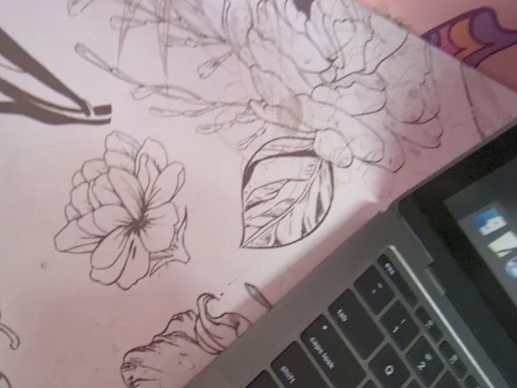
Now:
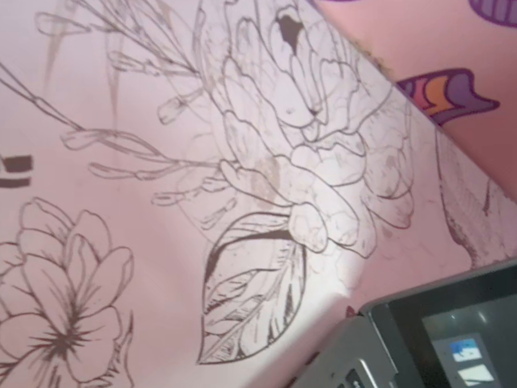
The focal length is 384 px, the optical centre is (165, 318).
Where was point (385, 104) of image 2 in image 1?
[401, 48]
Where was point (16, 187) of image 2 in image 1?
[101, 124]
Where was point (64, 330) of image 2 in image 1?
[137, 216]
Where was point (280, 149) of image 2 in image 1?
[301, 90]
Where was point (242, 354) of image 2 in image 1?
[279, 243]
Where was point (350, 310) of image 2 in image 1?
[380, 212]
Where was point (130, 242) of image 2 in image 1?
[182, 158]
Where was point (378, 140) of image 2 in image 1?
[397, 77]
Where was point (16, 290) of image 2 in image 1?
[104, 189]
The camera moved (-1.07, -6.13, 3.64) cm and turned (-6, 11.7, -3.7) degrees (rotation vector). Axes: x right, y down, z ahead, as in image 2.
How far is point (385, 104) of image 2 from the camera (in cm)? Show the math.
Same point in image 1: (401, 48)
Lens distortion: small, but non-square pixels can throw off triangulation
Depth: about 19.5 cm
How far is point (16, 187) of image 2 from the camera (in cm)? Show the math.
Same point in image 1: (101, 124)
Lens distortion: small, but non-square pixels can throw off triangulation
Depth: about 11.0 cm
